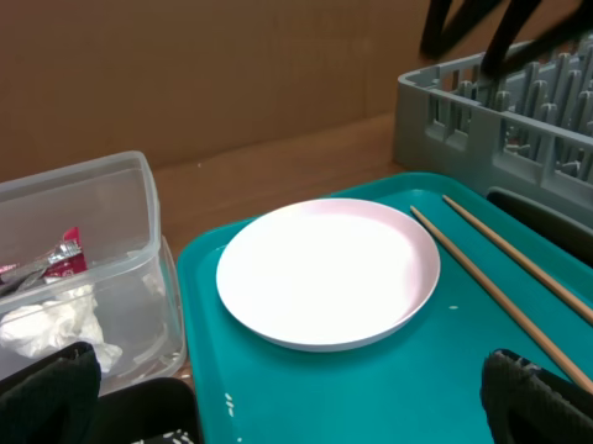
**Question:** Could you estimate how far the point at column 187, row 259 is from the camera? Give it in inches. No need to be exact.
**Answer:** Somewhere near 15 in.

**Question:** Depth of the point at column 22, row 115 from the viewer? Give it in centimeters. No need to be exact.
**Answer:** Maybe 51 cm.

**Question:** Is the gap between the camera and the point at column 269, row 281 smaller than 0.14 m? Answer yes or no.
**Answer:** No.

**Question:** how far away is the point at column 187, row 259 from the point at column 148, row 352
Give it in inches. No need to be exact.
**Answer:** I'd say 4 in.

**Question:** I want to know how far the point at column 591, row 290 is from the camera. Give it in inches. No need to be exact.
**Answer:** It's roughly 12 in from the lens.

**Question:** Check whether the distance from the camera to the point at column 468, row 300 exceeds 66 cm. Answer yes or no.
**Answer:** No.

